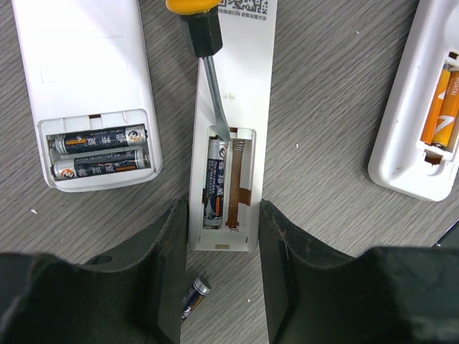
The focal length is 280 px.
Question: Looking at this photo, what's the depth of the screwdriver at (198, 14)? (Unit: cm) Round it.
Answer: 9

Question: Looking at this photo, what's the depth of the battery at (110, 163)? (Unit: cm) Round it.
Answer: 13

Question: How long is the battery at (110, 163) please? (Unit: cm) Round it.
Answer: 4

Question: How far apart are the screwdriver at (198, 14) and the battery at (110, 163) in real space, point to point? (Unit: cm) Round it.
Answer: 8

